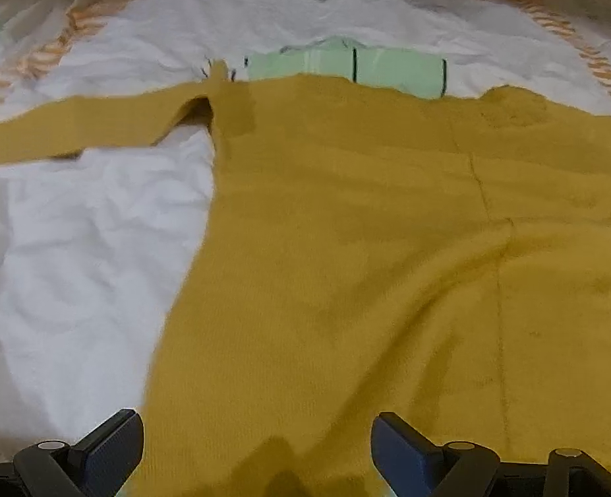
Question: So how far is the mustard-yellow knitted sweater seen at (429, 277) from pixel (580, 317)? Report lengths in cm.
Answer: 10 cm

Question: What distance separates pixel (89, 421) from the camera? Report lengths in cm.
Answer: 20 cm

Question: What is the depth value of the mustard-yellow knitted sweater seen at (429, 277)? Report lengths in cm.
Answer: 25 cm

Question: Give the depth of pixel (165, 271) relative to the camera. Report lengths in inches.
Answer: 11 in

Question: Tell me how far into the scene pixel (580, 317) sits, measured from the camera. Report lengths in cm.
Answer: 25 cm

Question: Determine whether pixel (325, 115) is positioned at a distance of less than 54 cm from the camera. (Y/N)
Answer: Y

